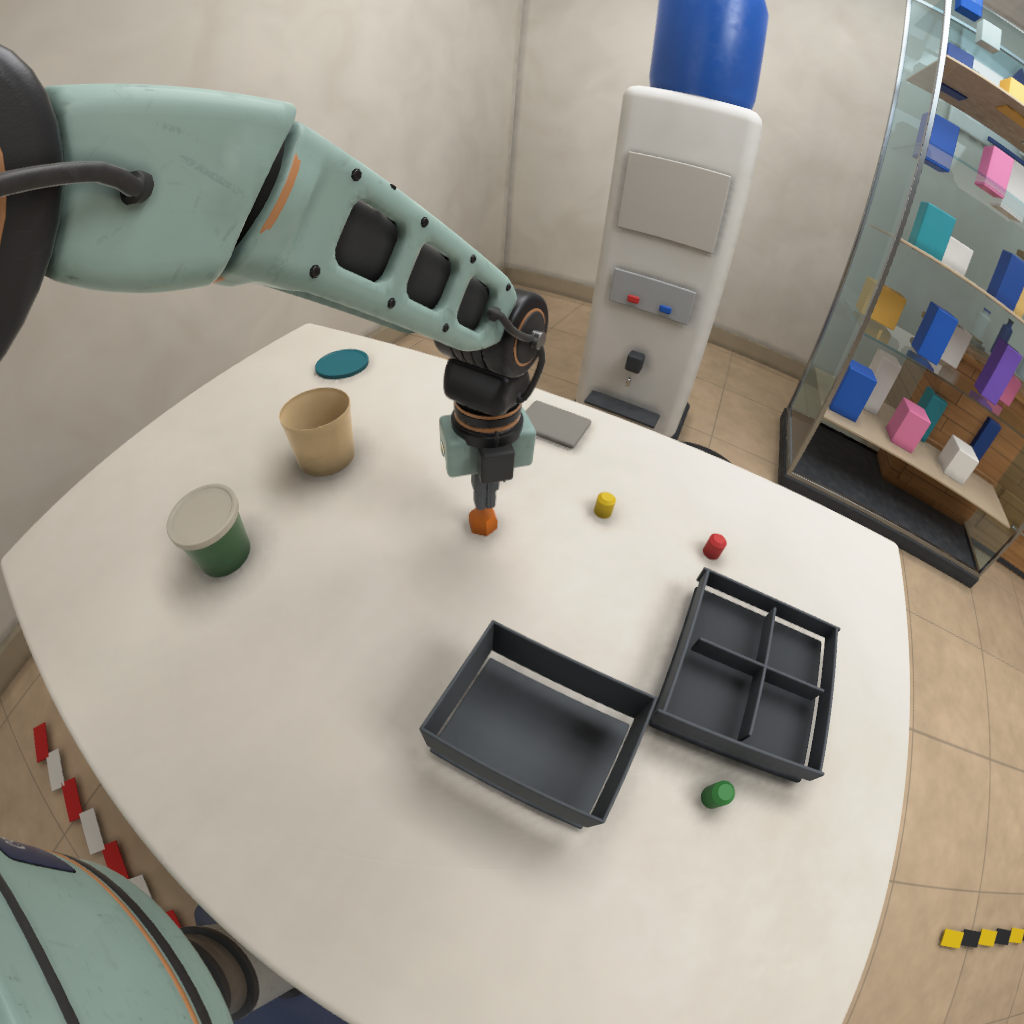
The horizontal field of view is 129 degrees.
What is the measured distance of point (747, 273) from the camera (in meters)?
2.35

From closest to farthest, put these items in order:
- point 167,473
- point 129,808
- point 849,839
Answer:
point 129,808
point 849,839
point 167,473

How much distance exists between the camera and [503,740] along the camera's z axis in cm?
36.8

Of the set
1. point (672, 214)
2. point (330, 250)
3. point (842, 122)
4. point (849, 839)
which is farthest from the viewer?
point (842, 122)

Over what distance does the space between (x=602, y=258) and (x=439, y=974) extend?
179.6cm

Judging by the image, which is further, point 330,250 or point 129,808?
point 129,808

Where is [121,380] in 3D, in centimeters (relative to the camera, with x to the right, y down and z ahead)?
(-134.5, -45.3, 111.4)

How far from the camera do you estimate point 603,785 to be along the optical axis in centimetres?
34.8

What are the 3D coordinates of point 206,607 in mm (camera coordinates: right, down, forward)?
(-350, 109, 432)

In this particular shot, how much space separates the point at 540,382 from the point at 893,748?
2.08 meters

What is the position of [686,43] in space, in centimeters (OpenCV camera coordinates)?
(53.1, -142.6, 77.7)

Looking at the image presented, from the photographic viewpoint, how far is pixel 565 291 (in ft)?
9.97

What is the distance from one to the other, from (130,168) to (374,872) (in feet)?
1.47

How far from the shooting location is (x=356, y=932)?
0.790 ft

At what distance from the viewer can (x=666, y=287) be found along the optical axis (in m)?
1.37

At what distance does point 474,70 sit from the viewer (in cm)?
174.6

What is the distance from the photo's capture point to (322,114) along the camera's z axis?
1249 millimetres

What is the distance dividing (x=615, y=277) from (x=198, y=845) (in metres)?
1.75

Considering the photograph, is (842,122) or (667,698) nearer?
(667,698)

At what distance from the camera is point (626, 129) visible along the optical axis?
1063 millimetres

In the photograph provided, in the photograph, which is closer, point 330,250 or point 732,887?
point 330,250

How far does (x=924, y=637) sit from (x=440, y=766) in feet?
6.55

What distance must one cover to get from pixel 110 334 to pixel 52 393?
0.28m
